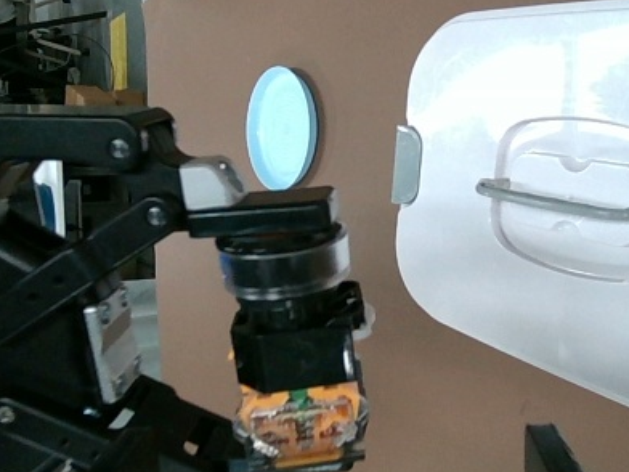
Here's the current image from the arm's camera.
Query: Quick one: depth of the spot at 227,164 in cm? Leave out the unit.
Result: 17.1
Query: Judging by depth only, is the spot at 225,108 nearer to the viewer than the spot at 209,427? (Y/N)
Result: N.
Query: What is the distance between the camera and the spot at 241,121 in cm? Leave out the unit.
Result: 106.4
